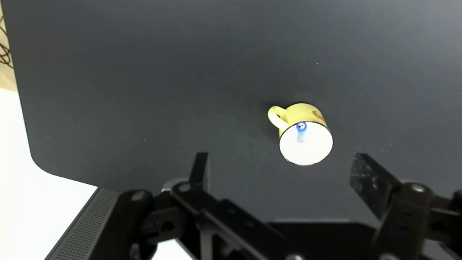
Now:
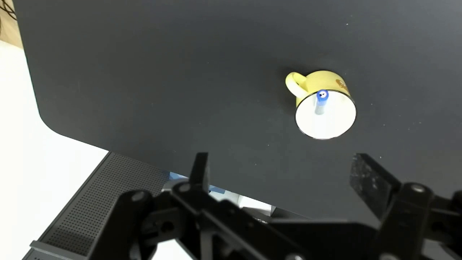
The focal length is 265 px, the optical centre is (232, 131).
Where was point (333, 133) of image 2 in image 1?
[314, 159]
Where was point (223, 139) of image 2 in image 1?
[212, 169]
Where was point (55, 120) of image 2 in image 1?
[46, 159]
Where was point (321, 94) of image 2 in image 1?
[300, 125]
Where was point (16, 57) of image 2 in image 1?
out of view
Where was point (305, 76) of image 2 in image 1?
[285, 108]
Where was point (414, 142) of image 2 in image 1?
[387, 163]
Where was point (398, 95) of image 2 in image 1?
[367, 122]
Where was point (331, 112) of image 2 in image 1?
[310, 140]
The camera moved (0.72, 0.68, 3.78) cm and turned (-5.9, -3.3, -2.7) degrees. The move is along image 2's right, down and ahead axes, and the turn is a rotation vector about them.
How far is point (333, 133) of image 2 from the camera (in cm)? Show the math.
Match in image 1: (314, 159)
Lens distortion: small
With the camera's turn undone = (314, 159) rotated by (5.9, 3.3, 2.7) degrees = (330, 136)
Disparity in x = 330 - 333 = -3 px, too small to triangulate
Depth by eye ≈ 43.8 cm
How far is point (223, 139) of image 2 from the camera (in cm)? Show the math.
Match in image 1: (212, 169)
Lens distortion: small
With the camera's turn undone = (212, 169) rotated by (5.9, 3.3, 2.7) degrees = (226, 141)
Disparity in x = 226 - 223 = 3 px, too small to triangulate
Depth by eye ≈ 60.9 cm
